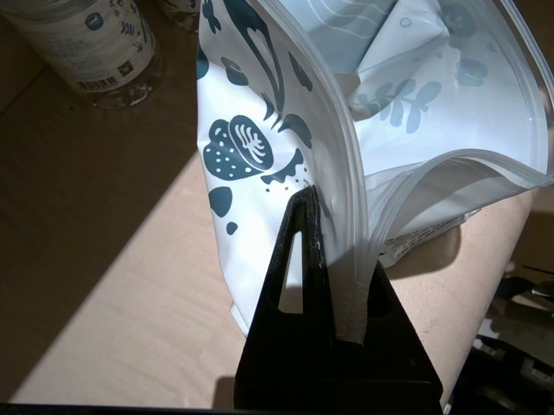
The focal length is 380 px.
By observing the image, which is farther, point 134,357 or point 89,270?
point 89,270

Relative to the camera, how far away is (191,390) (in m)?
0.20

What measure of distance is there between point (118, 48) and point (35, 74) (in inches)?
4.23

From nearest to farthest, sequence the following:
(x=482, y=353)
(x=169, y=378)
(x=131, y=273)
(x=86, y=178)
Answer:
(x=169, y=378), (x=131, y=273), (x=86, y=178), (x=482, y=353)

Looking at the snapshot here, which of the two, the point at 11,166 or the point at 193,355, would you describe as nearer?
the point at 193,355

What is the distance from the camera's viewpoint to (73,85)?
9.72 inches

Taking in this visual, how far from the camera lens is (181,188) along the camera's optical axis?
9.72 inches

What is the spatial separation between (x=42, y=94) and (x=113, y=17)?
0.370 feet

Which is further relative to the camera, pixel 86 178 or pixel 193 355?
pixel 86 178

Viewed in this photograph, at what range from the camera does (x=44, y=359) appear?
215mm

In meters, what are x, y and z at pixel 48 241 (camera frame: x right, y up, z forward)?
(-0.147, -0.022, 0.242)

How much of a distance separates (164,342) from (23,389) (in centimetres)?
8.3

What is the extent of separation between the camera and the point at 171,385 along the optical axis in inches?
8.02

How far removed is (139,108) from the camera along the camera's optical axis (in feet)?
0.90

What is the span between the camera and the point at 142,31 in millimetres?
241

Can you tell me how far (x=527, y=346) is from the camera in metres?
0.65

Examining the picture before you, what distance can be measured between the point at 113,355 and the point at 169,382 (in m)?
0.04

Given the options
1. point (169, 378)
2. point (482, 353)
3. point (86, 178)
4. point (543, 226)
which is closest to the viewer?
point (169, 378)

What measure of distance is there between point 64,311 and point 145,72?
0.16 metres

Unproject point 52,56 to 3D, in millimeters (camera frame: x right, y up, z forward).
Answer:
(-131, 88, 222)

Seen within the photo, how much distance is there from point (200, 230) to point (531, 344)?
0.69 meters

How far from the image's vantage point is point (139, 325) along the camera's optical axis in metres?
0.22

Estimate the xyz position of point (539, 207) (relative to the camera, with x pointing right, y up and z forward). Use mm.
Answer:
(729, 1, 1013)
